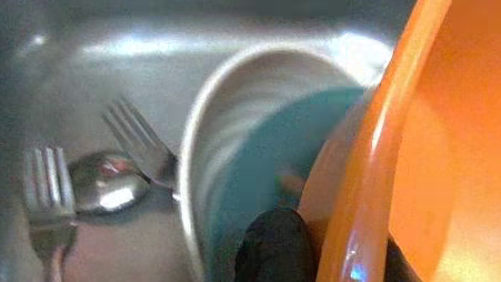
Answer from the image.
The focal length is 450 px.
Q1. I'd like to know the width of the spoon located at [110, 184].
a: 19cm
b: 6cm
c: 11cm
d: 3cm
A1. d

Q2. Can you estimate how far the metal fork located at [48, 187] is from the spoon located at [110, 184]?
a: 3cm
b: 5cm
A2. a

